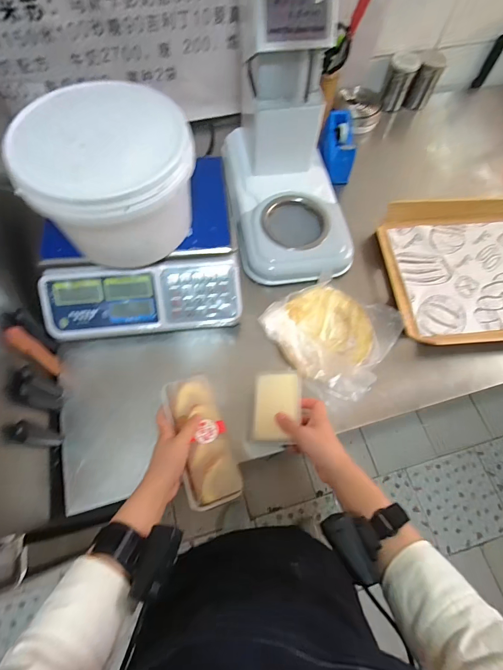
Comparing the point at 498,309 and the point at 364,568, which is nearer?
the point at 364,568

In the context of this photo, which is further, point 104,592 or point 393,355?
point 393,355

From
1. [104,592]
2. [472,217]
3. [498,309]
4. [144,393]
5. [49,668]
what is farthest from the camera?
[472,217]

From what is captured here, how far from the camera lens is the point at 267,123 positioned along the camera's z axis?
24.66 inches

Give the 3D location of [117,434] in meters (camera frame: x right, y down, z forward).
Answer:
(-0.226, 0.168, 0.569)

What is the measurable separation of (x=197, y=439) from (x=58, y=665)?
25.6 centimetres

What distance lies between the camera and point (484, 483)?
125.9cm

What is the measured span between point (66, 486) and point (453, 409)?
1.361 metres

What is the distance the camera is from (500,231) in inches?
28.95

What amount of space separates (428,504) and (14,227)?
1466 mm

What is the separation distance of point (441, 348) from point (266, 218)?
0.420 metres

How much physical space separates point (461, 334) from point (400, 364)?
130mm

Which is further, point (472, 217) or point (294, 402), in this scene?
point (472, 217)

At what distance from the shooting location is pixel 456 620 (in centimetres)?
30.0

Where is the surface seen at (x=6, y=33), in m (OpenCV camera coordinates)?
(-0.435, -0.536, 0.597)

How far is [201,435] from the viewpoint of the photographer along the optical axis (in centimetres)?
49.1

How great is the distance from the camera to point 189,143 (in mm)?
454

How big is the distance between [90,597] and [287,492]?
973 mm

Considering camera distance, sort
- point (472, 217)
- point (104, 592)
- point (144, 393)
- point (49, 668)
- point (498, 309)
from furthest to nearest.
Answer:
point (472, 217)
point (498, 309)
point (144, 393)
point (104, 592)
point (49, 668)

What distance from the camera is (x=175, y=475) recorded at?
445 mm

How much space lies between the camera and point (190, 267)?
58.0 centimetres

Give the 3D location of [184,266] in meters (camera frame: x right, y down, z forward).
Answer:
(-0.114, -0.117, 0.576)

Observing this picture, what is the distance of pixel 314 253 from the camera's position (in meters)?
0.674
